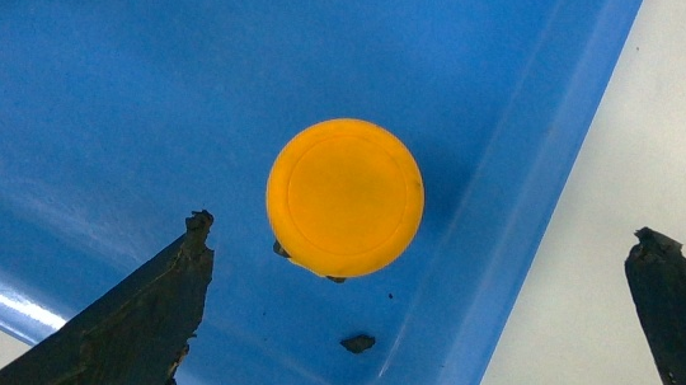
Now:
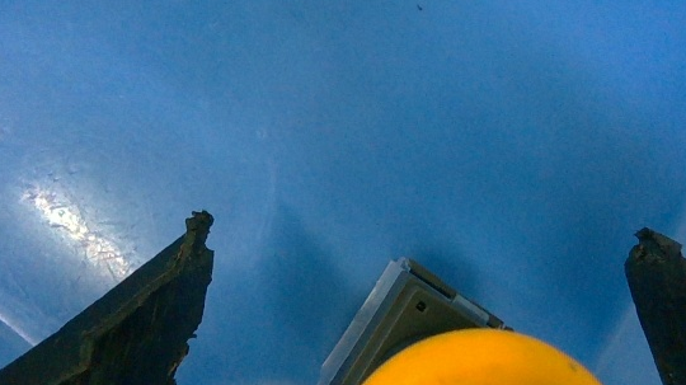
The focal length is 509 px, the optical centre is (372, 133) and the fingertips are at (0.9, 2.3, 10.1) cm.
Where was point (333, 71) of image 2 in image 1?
[262, 42]
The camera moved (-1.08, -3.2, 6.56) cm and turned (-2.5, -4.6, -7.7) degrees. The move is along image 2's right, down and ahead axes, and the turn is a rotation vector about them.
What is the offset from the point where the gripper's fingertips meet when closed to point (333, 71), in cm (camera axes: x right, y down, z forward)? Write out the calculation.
Same point in image 1: (262, 42)
Lens distortion: small
Without the rotation = (262, 42) rotated by (2.5, 4.6, 7.7) degrees = (318, 9)
Disparity in y = 9 − 71 = -62 px
Pixels from centre = 9 − 133 = -124 px
Depth = (focal length × move down − pixels from centre × move ahead) / disparity = (509 × (-3.2) − (-124) × 6.56) / (-62) = (-1628.8 − (-813.44)) / (-62) = -815.36 / (-62) = 13.2 cm
Right of the camera = (x − centre x) × depth / focal length = (333 − 372) × 13.2 / 509 = -1.0 cm
Down from the camera = (y − centre y) × depth / focal length = (71 − 133) × 13.2 / 509 = -1.6 cm
Offset = (right, down, depth) − fingertips = (-1.0, -1.6, 13.2) − (0.9, 2.3, 10.1) = (-1.9, -3.9, 3.1) cm
Between the fingers? no
